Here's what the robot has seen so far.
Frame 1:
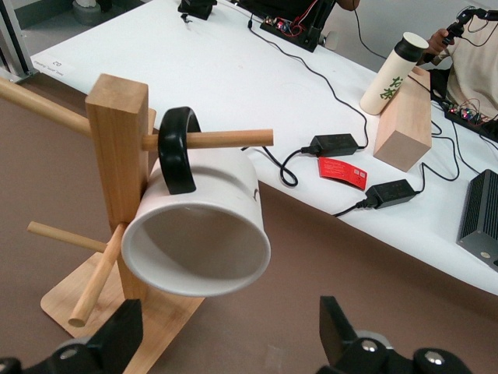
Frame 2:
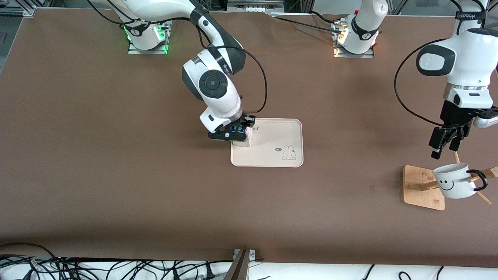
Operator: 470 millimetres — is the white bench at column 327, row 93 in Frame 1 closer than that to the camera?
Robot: No
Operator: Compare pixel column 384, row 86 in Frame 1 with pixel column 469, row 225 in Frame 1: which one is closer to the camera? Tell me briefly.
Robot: It looks like pixel column 469, row 225 in Frame 1 is nearer.
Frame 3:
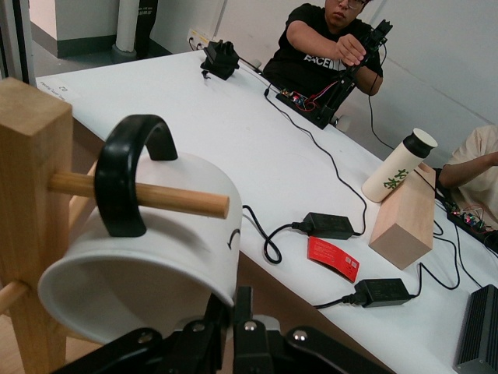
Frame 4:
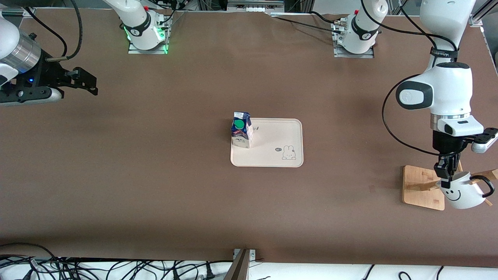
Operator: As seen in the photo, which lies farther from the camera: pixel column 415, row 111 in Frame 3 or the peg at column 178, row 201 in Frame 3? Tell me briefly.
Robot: It's pixel column 415, row 111 in Frame 3.
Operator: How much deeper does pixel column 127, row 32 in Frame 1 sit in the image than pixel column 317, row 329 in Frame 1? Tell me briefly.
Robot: Estimated 336 millimetres.
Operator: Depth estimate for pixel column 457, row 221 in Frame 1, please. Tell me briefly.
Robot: The depth is 695 millimetres.
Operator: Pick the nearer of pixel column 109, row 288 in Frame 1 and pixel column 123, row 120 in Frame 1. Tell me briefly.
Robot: It looks like pixel column 123, row 120 in Frame 1 is nearer.
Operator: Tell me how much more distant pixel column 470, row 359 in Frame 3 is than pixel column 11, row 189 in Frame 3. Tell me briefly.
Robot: Depth difference is 421 millimetres.
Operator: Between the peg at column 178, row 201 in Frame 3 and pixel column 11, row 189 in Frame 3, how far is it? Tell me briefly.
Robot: That's roughly 65 millimetres.
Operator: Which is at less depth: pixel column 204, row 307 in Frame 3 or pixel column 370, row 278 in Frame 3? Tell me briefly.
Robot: Pixel column 204, row 307 in Frame 3 is nearer the lens.
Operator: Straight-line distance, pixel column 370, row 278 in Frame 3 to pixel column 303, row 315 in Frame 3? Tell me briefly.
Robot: Approximately 211 millimetres.
